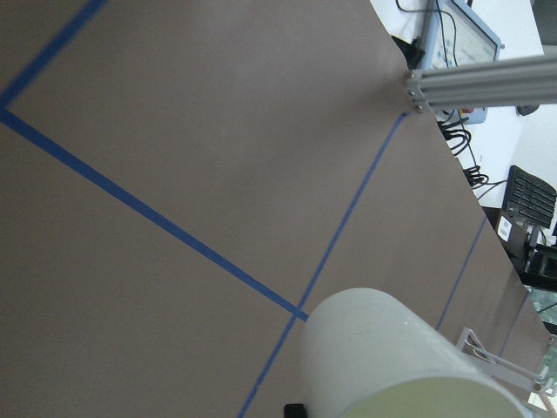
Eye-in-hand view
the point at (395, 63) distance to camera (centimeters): 61.6
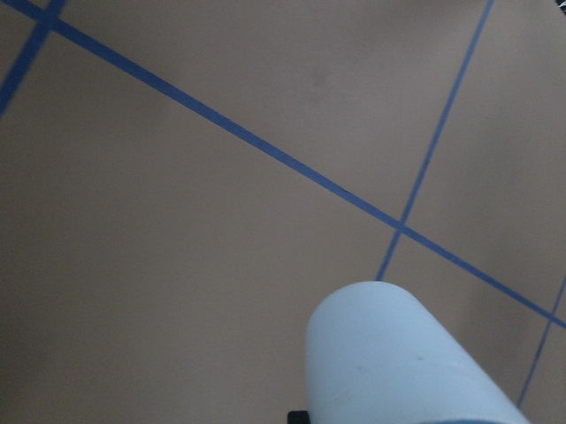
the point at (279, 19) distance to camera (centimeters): 38.7
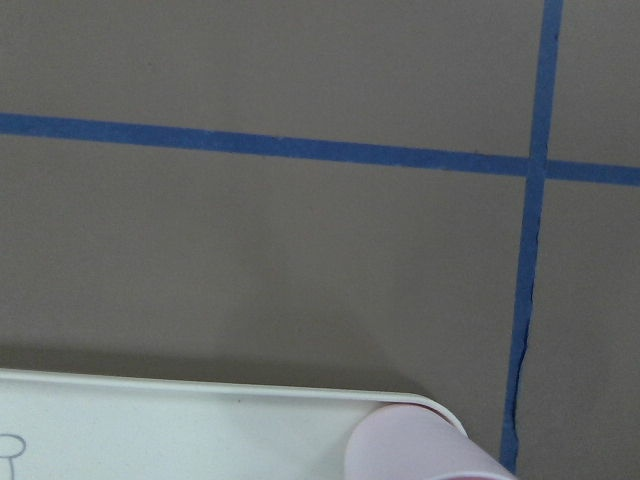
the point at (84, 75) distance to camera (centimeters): 22.1
